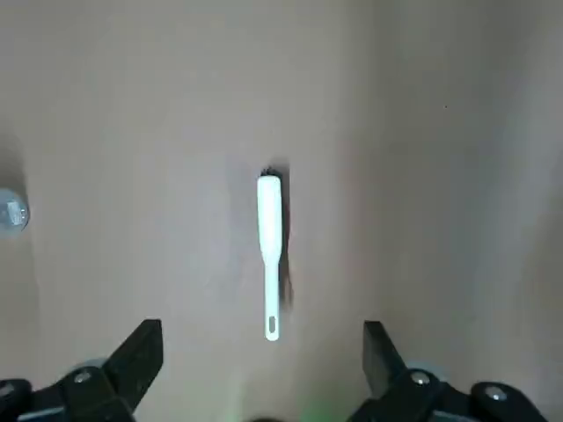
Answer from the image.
Question: At what distance from the camera does the spot at column 245, row 333 appear? Use centimeters.
Answer: It's roughly 66.6 cm from the lens.

Question: Let me know the depth of the spot at column 91, row 40. Use centimeters.
Answer: Depth: 57.6 cm.

Question: What depth does the camera see the spot at column 442, row 17 at? Use centimeters.
Answer: It's about 54.9 cm away.

Question: Say whether the spot at column 102, row 32 is located less than 30 cm from the camera that shot this. Answer yes or no.
Answer: no

Question: In this picture, how far from the camera is the spot at column 375, row 268? Use centimeters.
Answer: Depth: 63.1 cm.

Question: What's the camera depth reading for the spot at column 405, row 66? Use centimeters.
Answer: It's 56.5 cm away.

